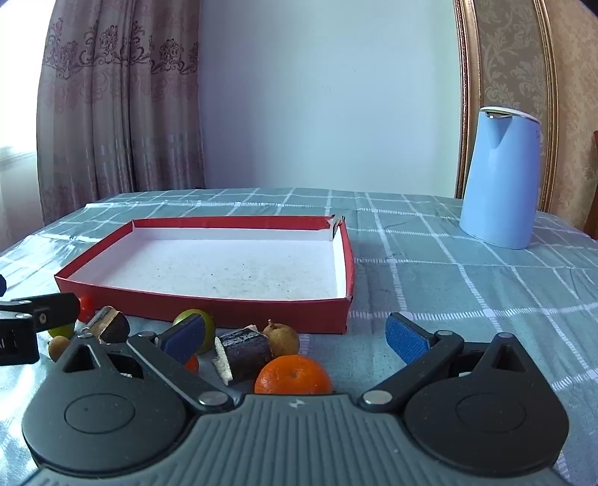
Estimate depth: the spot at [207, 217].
approximately 0.389 m
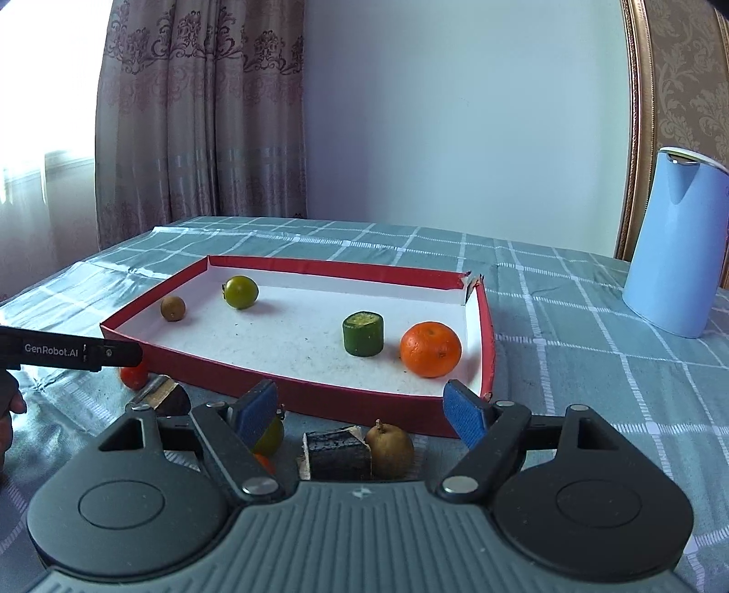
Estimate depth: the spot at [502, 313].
approximately 0.340 m
